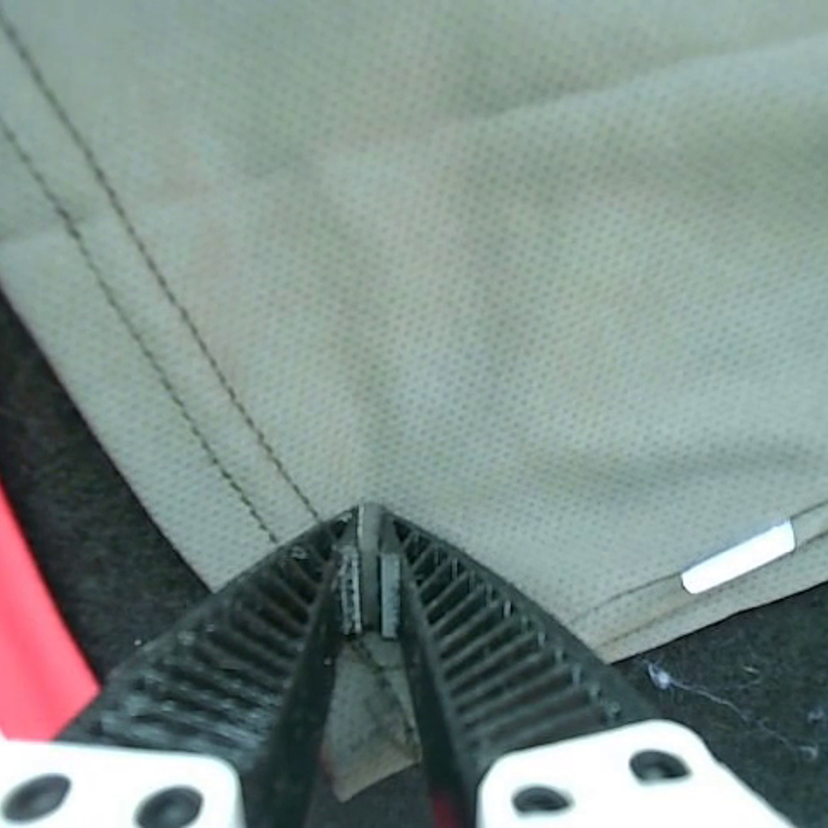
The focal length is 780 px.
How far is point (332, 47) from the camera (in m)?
0.135
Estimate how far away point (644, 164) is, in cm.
14.0
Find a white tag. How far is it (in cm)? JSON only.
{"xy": [739, 556], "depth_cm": 15.2}
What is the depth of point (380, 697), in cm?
14.8
